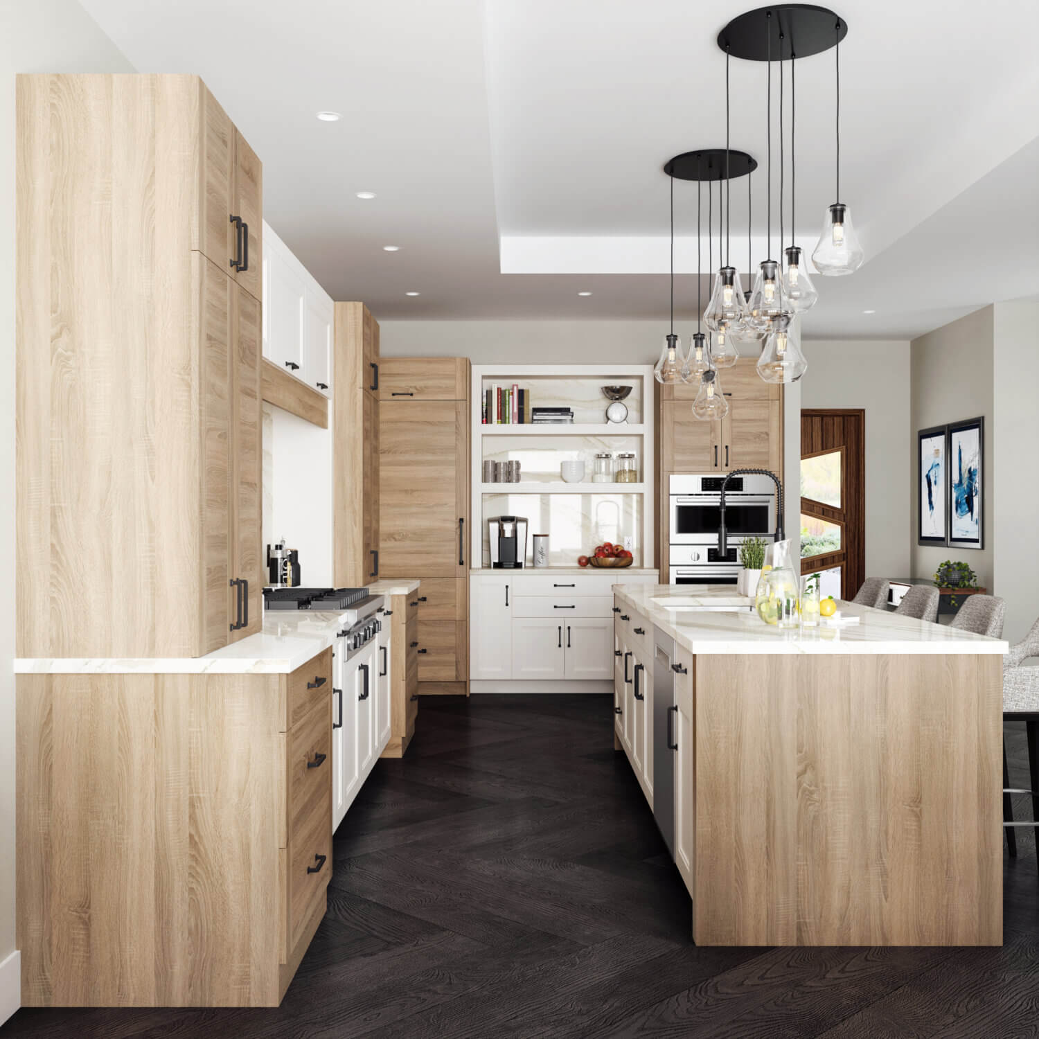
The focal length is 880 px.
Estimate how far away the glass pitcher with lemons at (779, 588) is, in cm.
303.7
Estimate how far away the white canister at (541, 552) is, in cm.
655.5
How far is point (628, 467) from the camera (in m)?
6.621
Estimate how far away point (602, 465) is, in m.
6.660
